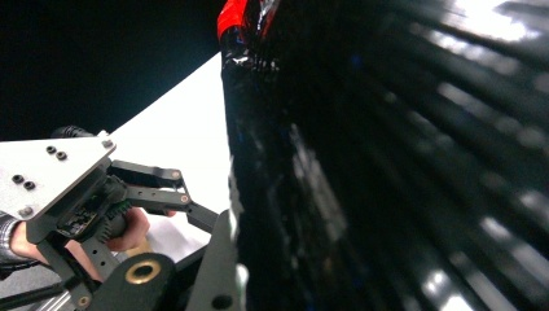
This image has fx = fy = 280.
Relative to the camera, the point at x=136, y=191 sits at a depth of 220 millimetres.
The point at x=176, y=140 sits 429 millimetres from the camera.
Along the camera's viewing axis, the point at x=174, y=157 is 402 millimetres out.
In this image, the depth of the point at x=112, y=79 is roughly 1032 millimetres.
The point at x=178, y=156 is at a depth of 402 millimetres.
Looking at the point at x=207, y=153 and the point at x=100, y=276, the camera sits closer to the point at x=100, y=276.
